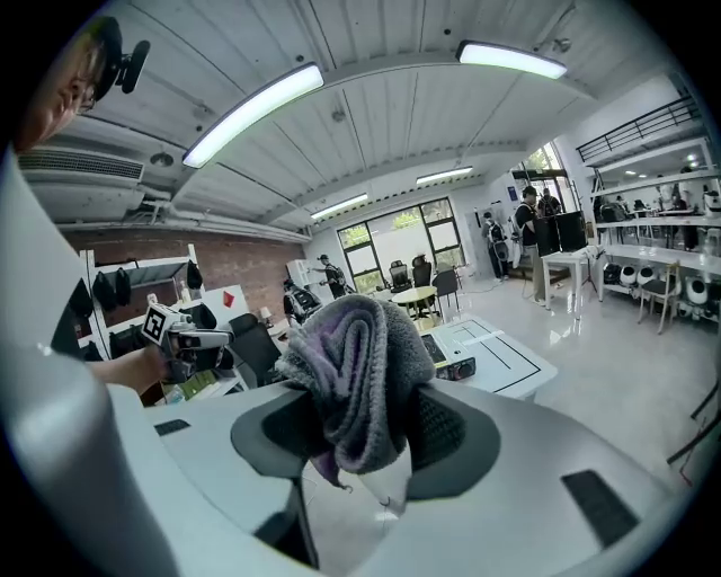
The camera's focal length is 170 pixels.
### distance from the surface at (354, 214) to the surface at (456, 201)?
3.06 m

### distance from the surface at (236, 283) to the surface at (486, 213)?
6.05 m

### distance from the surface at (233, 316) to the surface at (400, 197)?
4.84 m

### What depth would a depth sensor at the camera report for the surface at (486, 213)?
3.87 m

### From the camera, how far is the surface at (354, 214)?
4.70 m

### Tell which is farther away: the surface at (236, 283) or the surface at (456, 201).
the surface at (456, 201)

